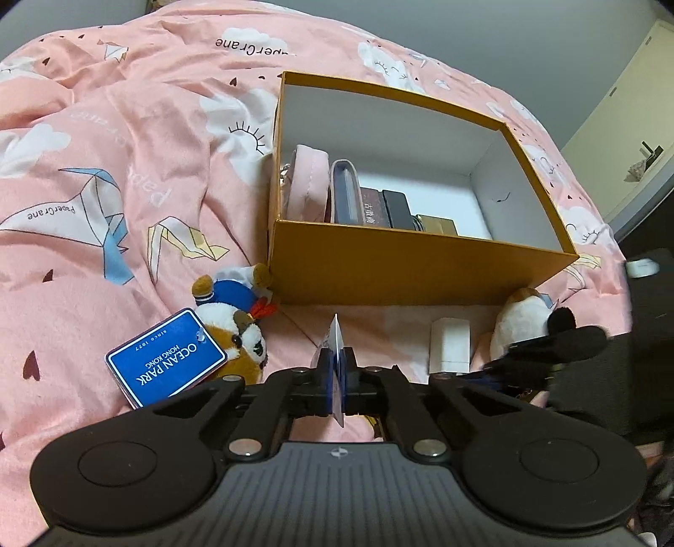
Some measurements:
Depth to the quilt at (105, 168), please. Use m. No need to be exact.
0.19 metres

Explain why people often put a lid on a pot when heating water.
A lid keeps the heat in, so the water boils faster.

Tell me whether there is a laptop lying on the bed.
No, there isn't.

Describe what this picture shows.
A black gripper is held over a bed with pink patterned bedding, where an open golden-brown box holding a few small items sits near a plush toy with a blue Ocean Park tag.

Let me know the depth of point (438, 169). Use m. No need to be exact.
0.41 metres

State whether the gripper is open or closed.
The gripper's fingers look closed, meeting near the middle.

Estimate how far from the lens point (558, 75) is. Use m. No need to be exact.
1.32 metres

